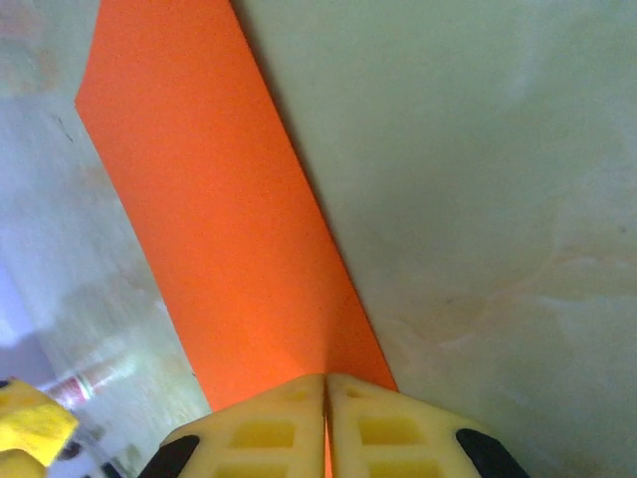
Can you estimate how far pixel (162, 50) is from pixel (263, 23), in inches? Number only.

1.4

is the camera less than 12in away from pixel (4, 305)
(yes/no)

no

Checking: how far is pixel (430, 226) from my camera right now, in inches? Number only.

2.4

how far away is pixel (190, 334) from the camera in this shot
In inches, please. Number only.

5.6

